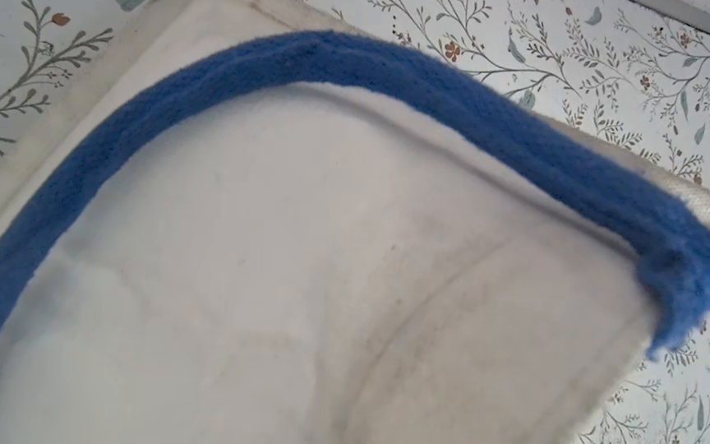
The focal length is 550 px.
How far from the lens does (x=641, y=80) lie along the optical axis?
566mm

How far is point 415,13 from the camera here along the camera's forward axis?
441 millimetres

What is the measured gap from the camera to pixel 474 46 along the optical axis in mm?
466

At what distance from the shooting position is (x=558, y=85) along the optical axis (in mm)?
509

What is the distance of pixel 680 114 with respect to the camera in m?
0.589

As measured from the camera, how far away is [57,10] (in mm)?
321

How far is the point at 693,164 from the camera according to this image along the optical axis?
604 millimetres
